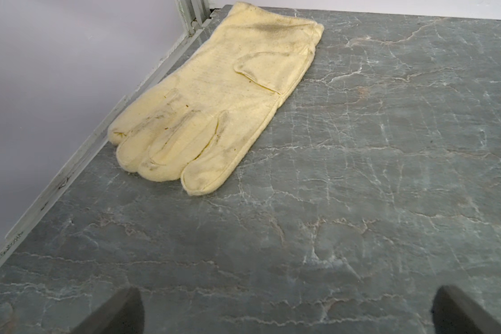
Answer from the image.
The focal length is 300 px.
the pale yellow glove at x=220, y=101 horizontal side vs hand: left
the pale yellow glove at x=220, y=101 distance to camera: 288 mm
